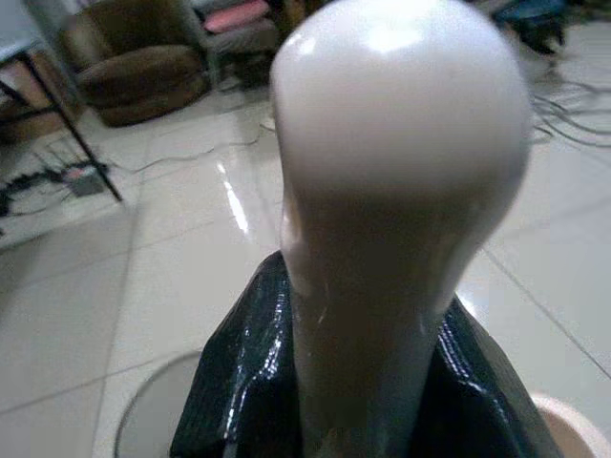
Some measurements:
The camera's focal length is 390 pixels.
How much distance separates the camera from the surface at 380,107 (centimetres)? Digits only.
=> 4.6
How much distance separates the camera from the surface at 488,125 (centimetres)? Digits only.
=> 4.9
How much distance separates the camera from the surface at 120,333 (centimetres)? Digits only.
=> 106.0
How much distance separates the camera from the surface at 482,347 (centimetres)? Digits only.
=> 6.1
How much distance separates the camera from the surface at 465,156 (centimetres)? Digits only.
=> 4.9
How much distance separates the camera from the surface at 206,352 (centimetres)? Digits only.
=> 6.4
